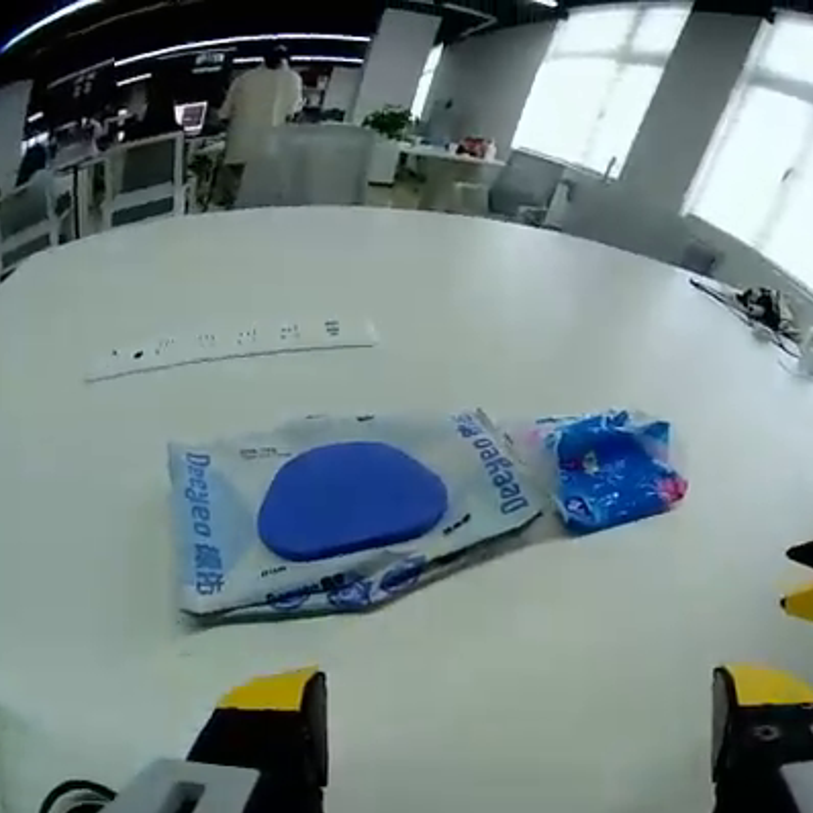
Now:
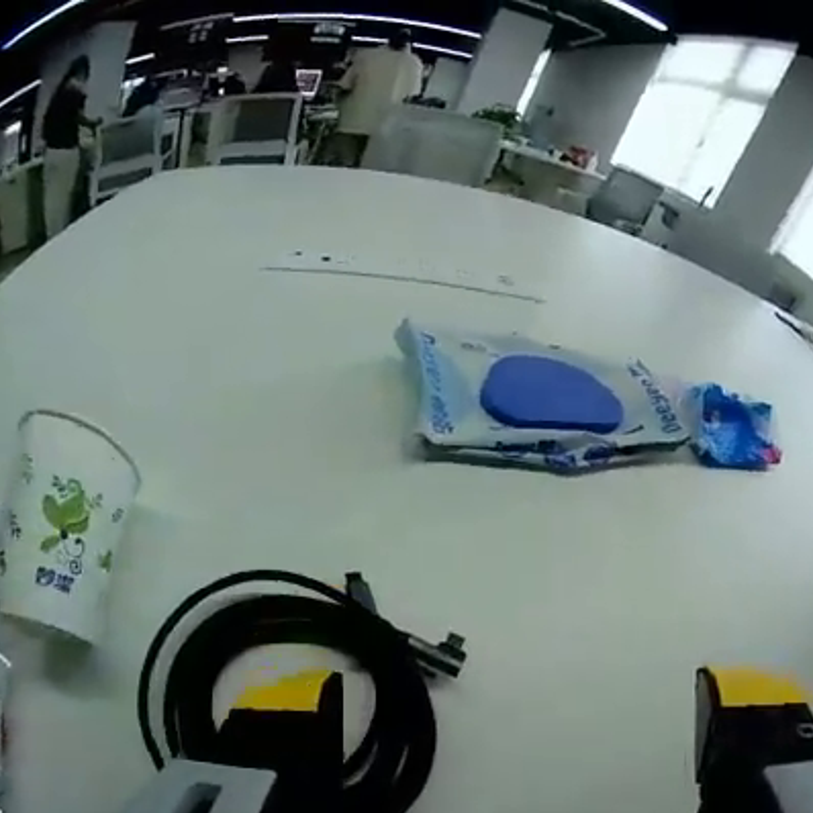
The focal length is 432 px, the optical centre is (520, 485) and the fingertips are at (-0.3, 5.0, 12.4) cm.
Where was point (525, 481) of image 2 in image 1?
[316, 630]
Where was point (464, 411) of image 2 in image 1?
[239, 553]
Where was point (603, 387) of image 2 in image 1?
[421, 466]
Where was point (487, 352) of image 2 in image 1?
[276, 453]
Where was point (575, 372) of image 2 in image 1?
[384, 454]
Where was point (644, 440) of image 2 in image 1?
[466, 540]
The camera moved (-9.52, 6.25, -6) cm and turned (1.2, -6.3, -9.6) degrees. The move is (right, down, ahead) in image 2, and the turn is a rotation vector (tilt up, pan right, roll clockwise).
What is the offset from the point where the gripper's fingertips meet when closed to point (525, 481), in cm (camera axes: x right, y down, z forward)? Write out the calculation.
Match in image 1: (316, 630)
Lens distortion: too large to triangulate
Estimated depth: about 25.6 cm
Right of the camera = (x - centre x) * depth / focal length = (525 - 520) * 25.6 / 432 = 0.3 cm
Down from the camera = (y - centre y) * depth / focal length = (481 - 485) * 25.6 / 432 = -0.2 cm
Offset = (right, down, depth) - fingertips = (0.3, -0.2, 25.6) - (-0.3, 5.0, 12.4) = (0.6, -5.2, 13.2) cm
If I closed now, would that point be between the fingertips? no
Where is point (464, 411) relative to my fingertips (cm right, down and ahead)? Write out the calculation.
Match in image 1: (239, 553)
Lens distortion: too large to triangulate
Estimated depth: about 26.3 cm
Right of the camera = (x - centre x) * depth / focal length = (464 - 520) * 26.3 / 432 = -3.4 cm
Down from the camera = (y - centre y) * depth / focal length = (411 - 485) * 26.3 / 432 = -4.5 cm
Offset = (right, down, depth) - fingertips = (-3.4, -4.5, 26.3) - (-0.3, 5.0, 12.4) = (-3.1, -9.5, 13.9) cm
If I closed now, would that point be between the fingertips? no
